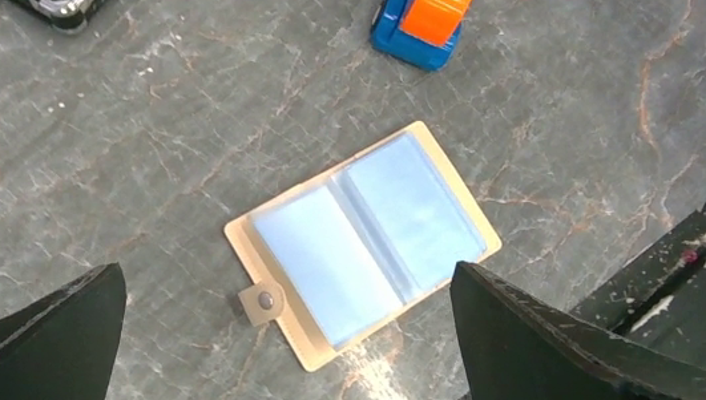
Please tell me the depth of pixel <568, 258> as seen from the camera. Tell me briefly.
Along the camera's viewing axis, pixel <568, 258> is 16.4 inches out.
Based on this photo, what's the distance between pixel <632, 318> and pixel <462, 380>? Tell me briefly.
Pixel <632, 318> and pixel <462, 380> sit about 5.5 inches from each other.
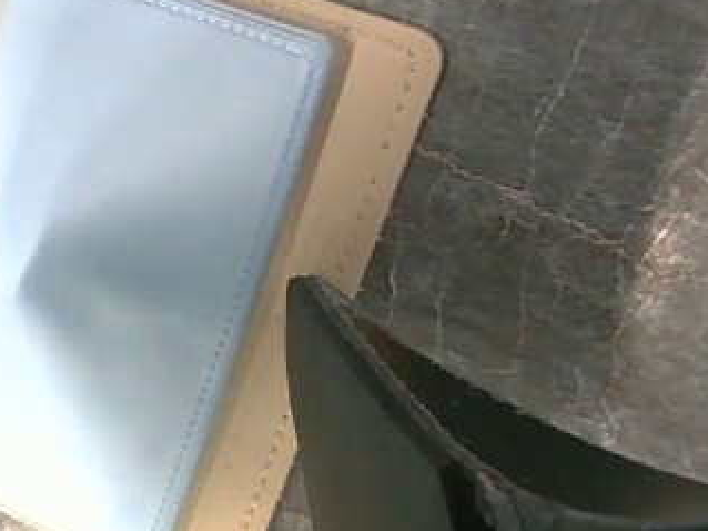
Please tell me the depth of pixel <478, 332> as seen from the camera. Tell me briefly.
Along the camera's viewing axis, pixel <478, 332> is 6.1 inches out.
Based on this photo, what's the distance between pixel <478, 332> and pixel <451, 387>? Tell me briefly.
Pixel <478, 332> and pixel <451, 387> sit about 2.0 inches from each other.
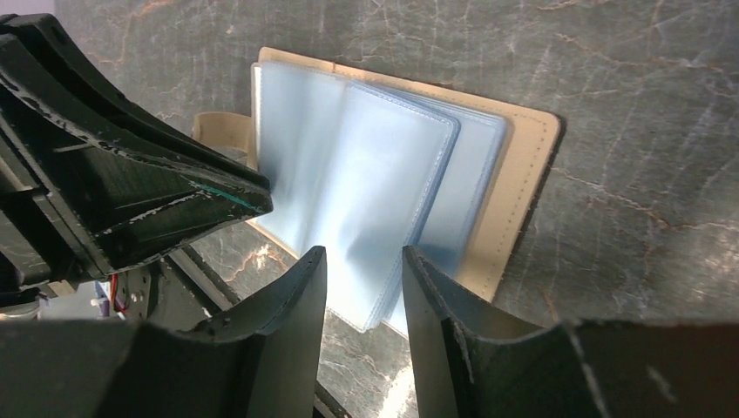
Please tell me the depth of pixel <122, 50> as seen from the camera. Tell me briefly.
Along the camera's viewing axis, pixel <122, 50> is 13.1 inches out.
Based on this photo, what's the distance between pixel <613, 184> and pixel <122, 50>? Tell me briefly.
Pixel <613, 184> and pixel <122, 50> sit about 15.4 inches from each other.
